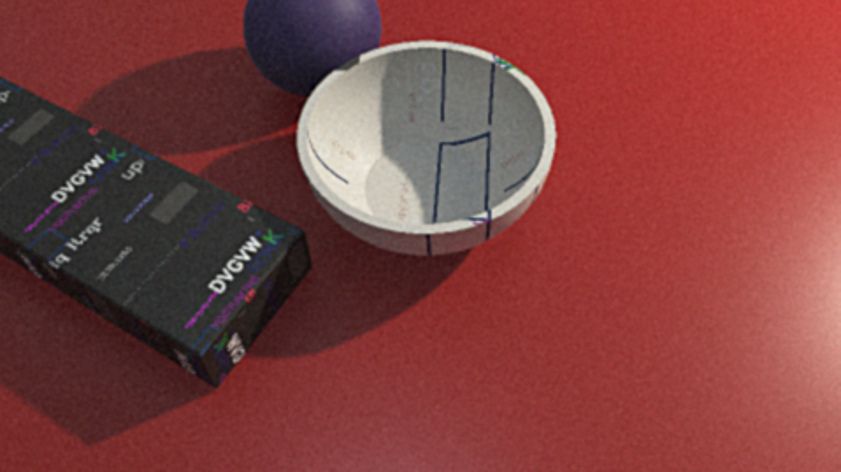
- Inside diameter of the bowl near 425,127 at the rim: 8.3 cm
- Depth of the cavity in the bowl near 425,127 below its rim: 3.3 cm
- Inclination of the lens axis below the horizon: 55 degrees
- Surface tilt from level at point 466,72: 78 degrees
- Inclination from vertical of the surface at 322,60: 13 degrees
